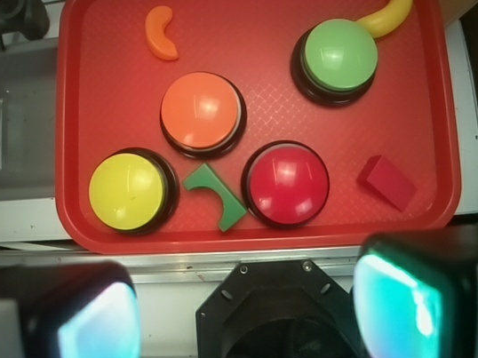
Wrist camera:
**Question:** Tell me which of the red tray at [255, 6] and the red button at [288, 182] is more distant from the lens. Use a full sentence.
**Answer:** Of the red tray at [255, 6] and the red button at [288, 182], the more remote from the camera is the red tray.

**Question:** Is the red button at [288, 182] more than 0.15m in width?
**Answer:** No

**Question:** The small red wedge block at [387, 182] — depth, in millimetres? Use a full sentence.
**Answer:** From the viewpoint of this photo, the small red wedge block at [387, 182] is 293mm away.

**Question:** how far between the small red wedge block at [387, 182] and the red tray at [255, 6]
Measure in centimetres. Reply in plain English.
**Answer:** Straight-line distance, the small red wedge block at [387, 182] to the red tray at [255, 6]: 23.4cm.

